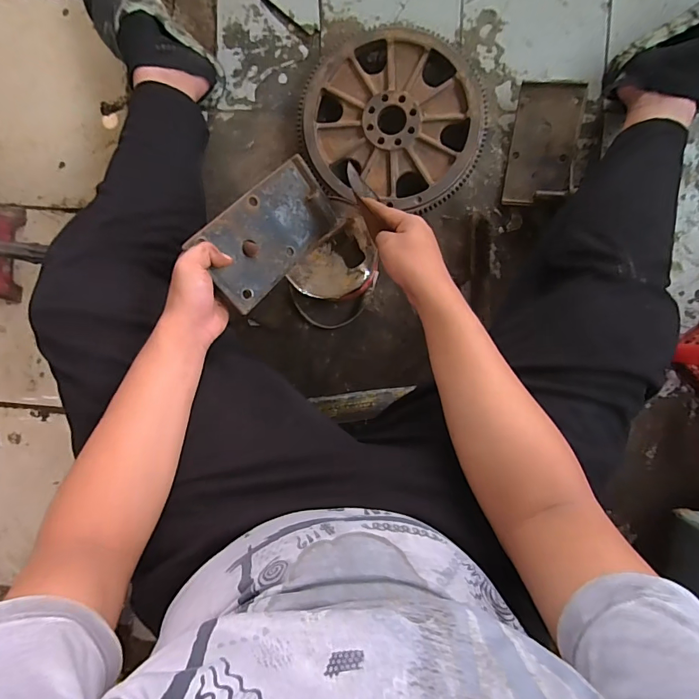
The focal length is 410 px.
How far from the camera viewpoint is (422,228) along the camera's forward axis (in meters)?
0.467

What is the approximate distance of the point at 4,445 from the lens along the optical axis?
0.851 metres

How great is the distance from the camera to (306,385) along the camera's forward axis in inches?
31.30

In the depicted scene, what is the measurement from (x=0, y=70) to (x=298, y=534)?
98.1 centimetres

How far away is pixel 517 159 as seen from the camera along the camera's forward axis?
713 millimetres

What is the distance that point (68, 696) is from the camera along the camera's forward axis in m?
0.232

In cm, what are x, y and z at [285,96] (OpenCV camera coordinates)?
(-11.5, -45.4, 74.2)

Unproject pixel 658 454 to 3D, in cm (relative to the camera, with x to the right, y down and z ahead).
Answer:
(55.5, 18.9, 74.2)

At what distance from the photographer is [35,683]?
228 mm

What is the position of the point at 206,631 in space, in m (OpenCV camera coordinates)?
(-0.092, 0.182, 0.266)

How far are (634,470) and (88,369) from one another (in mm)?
884

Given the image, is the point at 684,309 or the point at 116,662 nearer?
the point at 116,662

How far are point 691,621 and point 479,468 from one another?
18.4cm

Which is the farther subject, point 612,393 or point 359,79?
point 359,79

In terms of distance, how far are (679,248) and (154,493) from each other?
88.8cm

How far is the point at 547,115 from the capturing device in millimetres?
686

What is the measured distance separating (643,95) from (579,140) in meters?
0.106

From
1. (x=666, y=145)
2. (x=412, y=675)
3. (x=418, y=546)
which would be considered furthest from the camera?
(x=666, y=145)

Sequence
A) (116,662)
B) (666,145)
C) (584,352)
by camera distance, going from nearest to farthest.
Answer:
1. (116,662)
2. (584,352)
3. (666,145)

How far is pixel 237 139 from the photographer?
0.747 meters

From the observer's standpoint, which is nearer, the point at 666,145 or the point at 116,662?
the point at 116,662

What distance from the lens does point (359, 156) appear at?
708 millimetres

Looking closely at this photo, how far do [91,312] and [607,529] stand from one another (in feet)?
1.907
